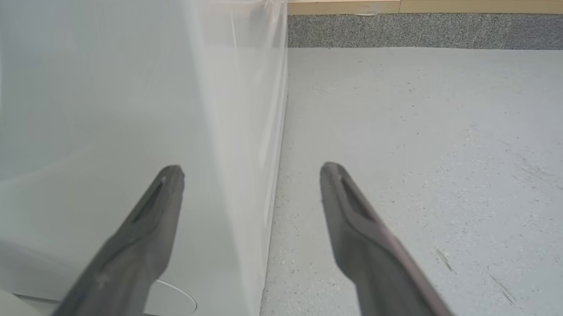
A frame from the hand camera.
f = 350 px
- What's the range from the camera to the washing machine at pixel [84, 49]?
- 0.133 metres
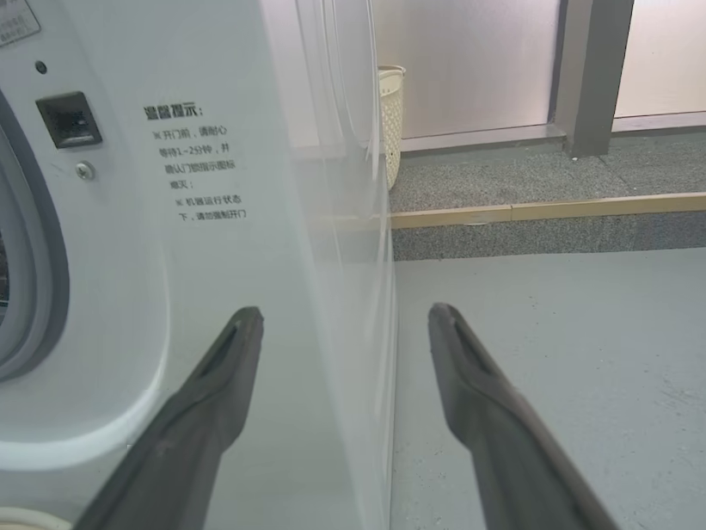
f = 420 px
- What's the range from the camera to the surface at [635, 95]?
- 1.013 metres
